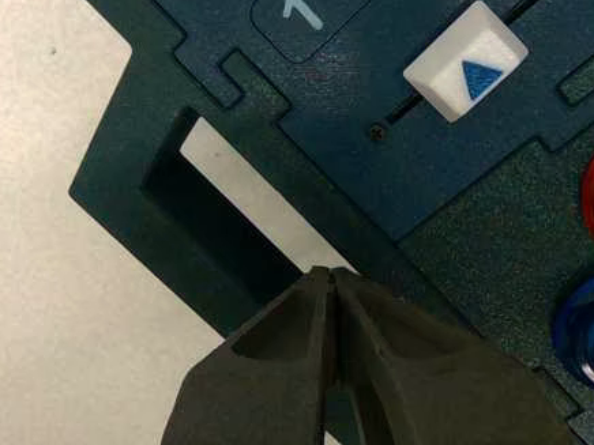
**Question:** Not the pixel distance, the real one: how far is the white slider at x=466, y=60 from point x=538, y=316?
[A] 11 centimetres
[B] 6 centimetres
**Answer:** B

**Question:** How far into the scene is point x=290, y=74, counting from the camera?
[A] 12 centimetres
[B] 8 centimetres
**Answer:** A

**Question:** Please report the distance between the lens and the white slider at x=466, y=60.
[A] 25 centimetres
[B] 6 centimetres
[C] 10 centimetres
[D] 15 centimetres
**Answer:** C

**Question:** Can you tell how far point x=466, y=380 is from the camera?
[A] 16 centimetres
[B] 30 centimetres
[C] 59 centimetres
[D] 8 centimetres
**Answer:** D

**Question:** Camera distance of point x=194, y=271?
[A] 2 centimetres
[B] 7 centimetres
[C] 14 centimetres
[D] 3 centimetres
**Answer:** C

**Question:** dist point x=459, y=272 to point x=115, y=101?
[A] 8 centimetres
[B] 17 centimetres
[C] 4 centimetres
**Answer:** A

**Question:** ok so point x=372, y=339 and point x=459, y=272, which one is further away from the camera in this shot
[A] point x=459, y=272
[B] point x=372, y=339
**Answer:** A

